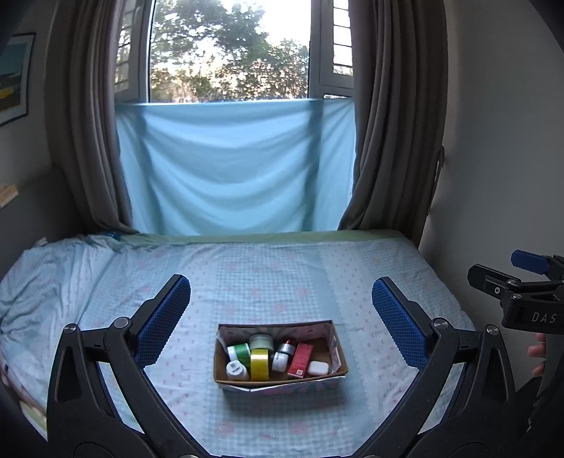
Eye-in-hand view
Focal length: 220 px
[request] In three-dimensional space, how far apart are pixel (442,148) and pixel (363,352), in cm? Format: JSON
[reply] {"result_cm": 94}
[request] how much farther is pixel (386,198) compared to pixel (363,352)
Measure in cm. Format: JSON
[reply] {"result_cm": 47}
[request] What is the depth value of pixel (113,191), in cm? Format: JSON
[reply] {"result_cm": 83}
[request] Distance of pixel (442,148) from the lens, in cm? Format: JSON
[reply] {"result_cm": 80}
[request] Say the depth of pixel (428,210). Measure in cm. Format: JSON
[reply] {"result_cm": 96}
